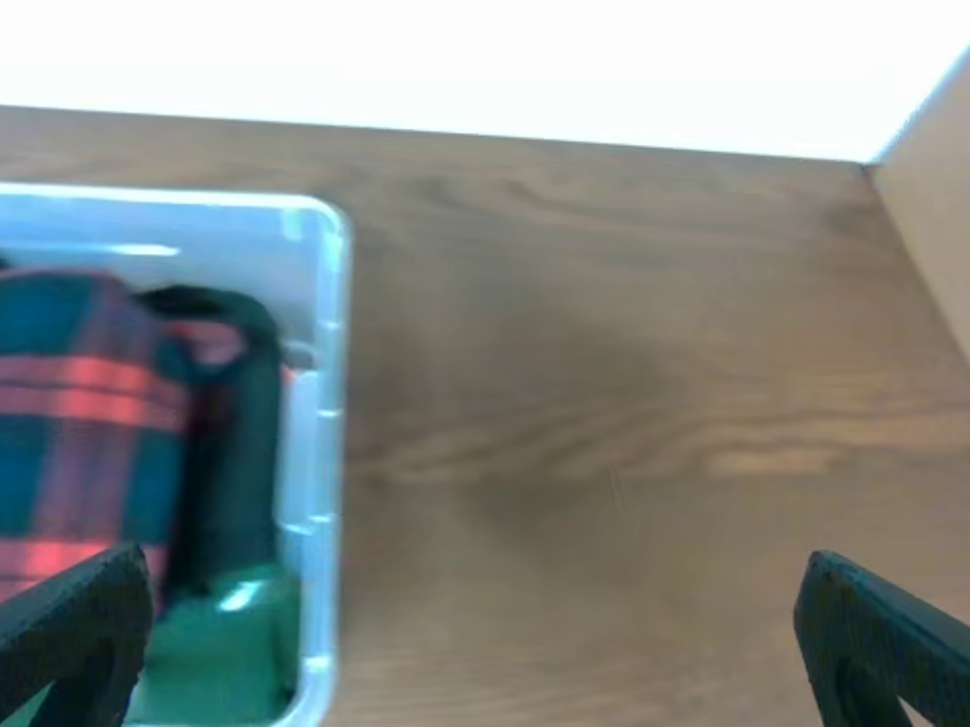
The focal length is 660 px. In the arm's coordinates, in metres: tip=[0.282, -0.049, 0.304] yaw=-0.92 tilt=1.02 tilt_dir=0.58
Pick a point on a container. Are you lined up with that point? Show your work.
Container: pixel (247, 243)
Spot straight below the gripper: below the picture
Gap right in the picture ≈ -0.112 m
Gap up in the picture ≈ 0.246 m
Picture right, in the arm's axes = (cos(yaw), sin(yaw)) = (cos(-0.92), sin(-0.92)) = (0.606, -0.796)
Picture up, in the arm's axes = (-sin(yaw), cos(yaw)) = (0.796, 0.606)
Move = gap right × picture right + gap up × picture up = -0.112 × (0.606, -0.796) + 0.246 × (0.796, 0.606) = (0.128, 0.238) m
New position = tip + move = (0.282, -0.049) + (0.128, 0.238) = (0.410, 0.189) m
Length of the move = √(0.128² + 0.238²) = 0.270 m
Lined up (within 0.02 m)? 0.270 ≥ 0.02, so no
